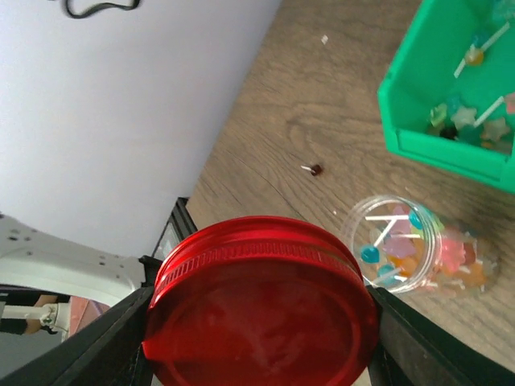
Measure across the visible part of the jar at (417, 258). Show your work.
Physical size ~ 5.6 cm
Edge pixels: (406, 292), (433, 211)
Size in the image = sqrt((433 - 406)**2 + (292 - 211)**2) = 85 px
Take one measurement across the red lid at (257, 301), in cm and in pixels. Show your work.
Physical size ~ 5.5 cm
Edge pixels: (152, 301), (372, 301)
Size in the image = 372 - 152 = 220 px
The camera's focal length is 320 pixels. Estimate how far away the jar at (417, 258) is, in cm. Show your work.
Depth = focal length * physical size / size in the image = 320 * 5.6 / 85 = 21.1 cm
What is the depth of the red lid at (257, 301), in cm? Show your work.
Depth = focal length * physical size / size in the image = 320 * 5.5 / 220 = 8.0 cm
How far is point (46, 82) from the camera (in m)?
0.56
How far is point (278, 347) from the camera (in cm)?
8.3
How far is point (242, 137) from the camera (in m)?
0.61
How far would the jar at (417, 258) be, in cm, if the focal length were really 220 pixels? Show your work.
Depth = focal length * physical size / size in the image = 220 * 5.6 / 85 = 14.5 cm
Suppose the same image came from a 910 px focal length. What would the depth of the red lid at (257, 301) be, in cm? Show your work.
Depth = focal length * physical size / size in the image = 910 * 5.5 / 220 = 22.8 cm
